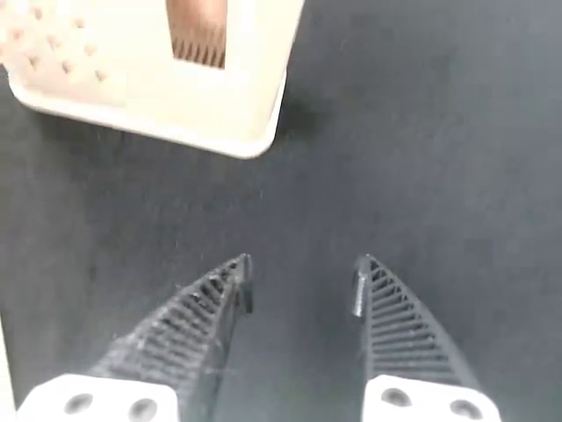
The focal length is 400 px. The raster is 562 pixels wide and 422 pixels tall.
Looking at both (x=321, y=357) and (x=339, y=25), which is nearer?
(x=321, y=357)

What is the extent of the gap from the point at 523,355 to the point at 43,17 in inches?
10.17

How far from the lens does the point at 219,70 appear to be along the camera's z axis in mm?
166

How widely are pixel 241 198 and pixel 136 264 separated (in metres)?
0.06

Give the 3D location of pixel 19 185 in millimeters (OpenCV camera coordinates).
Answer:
(-123, -10, 193)

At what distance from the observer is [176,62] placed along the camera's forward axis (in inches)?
6.51

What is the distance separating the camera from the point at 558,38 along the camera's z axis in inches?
10.83

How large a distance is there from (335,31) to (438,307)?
17.4 centimetres

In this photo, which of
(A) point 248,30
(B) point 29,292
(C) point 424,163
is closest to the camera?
(A) point 248,30

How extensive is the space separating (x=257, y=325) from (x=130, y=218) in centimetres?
8.0

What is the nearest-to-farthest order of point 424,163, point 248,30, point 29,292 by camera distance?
point 248,30 → point 29,292 → point 424,163

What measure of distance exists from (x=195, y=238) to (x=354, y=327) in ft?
0.28

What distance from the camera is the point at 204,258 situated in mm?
191

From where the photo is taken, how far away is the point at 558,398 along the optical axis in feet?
0.62

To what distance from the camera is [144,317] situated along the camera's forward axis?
0.18m

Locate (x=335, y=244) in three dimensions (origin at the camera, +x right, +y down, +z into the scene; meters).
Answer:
(0.030, 0.020, 0.202)

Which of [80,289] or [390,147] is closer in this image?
[80,289]

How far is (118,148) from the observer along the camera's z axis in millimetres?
206

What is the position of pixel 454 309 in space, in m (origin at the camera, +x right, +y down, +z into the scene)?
(0.088, 0.051, 0.198)

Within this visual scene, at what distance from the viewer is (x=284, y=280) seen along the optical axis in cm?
19.2

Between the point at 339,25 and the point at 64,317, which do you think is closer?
the point at 64,317

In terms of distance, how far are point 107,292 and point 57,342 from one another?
2.8 cm

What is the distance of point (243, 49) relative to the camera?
0.501 feet
